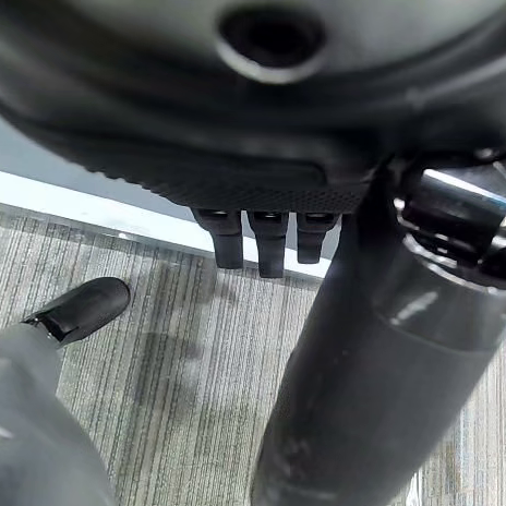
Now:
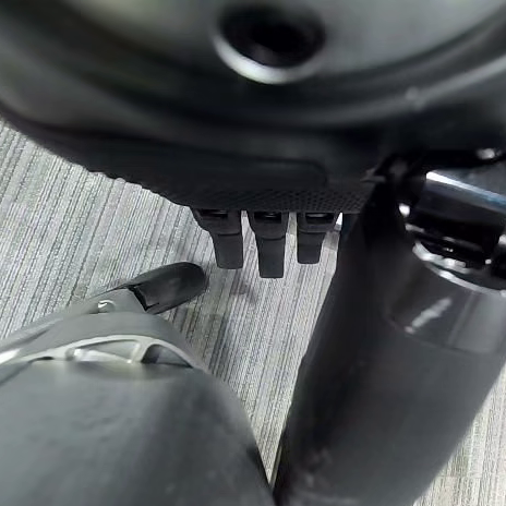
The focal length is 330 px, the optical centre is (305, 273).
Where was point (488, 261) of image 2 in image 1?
on the gripper
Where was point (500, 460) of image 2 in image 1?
[488, 469]
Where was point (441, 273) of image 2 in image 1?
moved
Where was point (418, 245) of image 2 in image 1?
moved
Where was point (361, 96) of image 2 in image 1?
on the gripper
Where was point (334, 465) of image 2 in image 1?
on the gripper
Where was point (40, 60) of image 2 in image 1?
on the gripper
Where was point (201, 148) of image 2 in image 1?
on the gripper
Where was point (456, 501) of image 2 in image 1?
out of view
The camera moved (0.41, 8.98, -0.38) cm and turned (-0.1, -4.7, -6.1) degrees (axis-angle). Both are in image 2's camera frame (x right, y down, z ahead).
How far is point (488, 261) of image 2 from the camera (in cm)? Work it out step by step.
Same point in image 1: it moves with the camera, so can't triangulate
Estimated depth ≈ 5.8 cm
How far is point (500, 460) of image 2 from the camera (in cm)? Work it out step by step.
Same point in image 1: (488, 469)
Lens distortion: small
With the camera's turn undone = (488, 469) rotated by (0.1, 4.7, 6.1) degrees = (501, 498)
Parallax in y = 498 - 460 = 38 px
Pixels from centre = 498 - 273 = 225 px
Depth = (focal length × move down - pixels from centre × move ahead) / parallax = (330 × 8.98 - 225 × (-0.38)) / 38 = (2963.4 - (-85.5)) / 38 = 3048.9 / 38 = 80.2 cm
